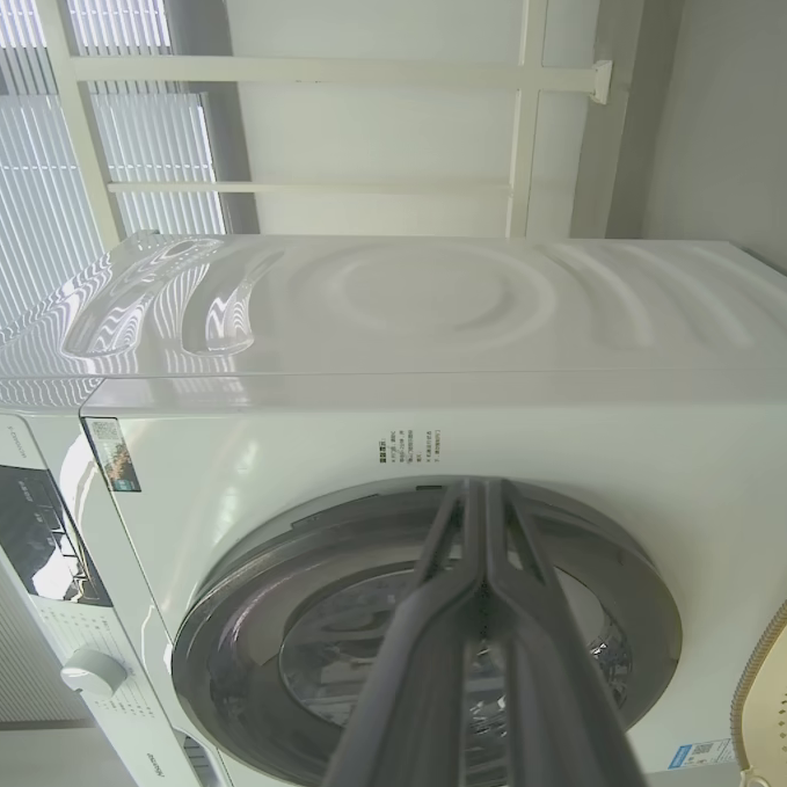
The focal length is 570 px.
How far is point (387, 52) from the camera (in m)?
1.17
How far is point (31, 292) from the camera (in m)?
1.39
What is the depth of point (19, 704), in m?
1.94
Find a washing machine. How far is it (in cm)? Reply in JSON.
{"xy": [209, 434], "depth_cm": 41.1}
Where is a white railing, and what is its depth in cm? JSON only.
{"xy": [523, 77], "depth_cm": 113.8}
